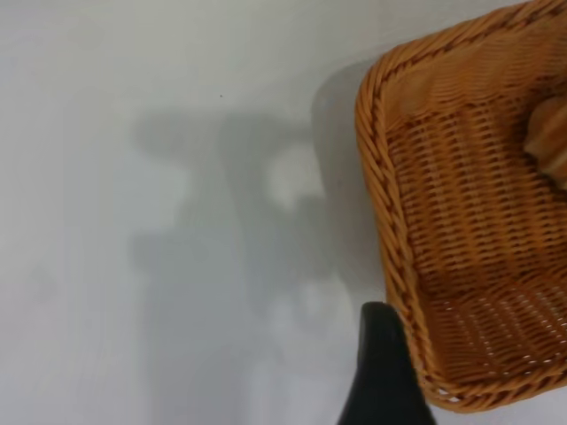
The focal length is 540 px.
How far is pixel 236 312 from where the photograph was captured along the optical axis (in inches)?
14.59

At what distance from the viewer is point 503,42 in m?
0.297

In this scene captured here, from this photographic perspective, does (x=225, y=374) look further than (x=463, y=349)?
Yes

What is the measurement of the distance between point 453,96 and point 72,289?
10.88 inches

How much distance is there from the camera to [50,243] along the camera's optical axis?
0.354m

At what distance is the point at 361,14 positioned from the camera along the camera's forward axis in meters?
0.364

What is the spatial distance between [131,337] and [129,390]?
36 mm

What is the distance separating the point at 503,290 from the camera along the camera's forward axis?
1.186 ft

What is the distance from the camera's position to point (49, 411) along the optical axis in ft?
1.188

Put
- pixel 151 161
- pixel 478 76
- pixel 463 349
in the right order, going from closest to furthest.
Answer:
pixel 463 349 → pixel 478 76 → pixel 151 161

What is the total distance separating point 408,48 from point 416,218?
12.4 cm

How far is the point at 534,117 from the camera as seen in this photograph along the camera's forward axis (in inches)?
13.66

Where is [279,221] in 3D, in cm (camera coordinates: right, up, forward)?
(-0.7, -0.2, 36.9)

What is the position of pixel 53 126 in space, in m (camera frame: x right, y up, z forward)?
(-0.150, 0.059, 0.348)

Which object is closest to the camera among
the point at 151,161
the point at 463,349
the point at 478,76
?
the point at 463,349

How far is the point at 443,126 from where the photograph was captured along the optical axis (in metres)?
0.360

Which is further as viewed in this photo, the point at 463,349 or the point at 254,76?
the point at 254,76

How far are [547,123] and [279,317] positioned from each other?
0.211m

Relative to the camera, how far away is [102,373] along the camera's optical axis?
0.364m

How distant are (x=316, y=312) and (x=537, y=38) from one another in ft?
0.710

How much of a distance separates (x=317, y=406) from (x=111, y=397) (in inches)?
5.51

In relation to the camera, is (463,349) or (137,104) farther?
(137,104)

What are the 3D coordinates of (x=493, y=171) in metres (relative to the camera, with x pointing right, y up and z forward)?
(0.136, 0.032, 0.365)
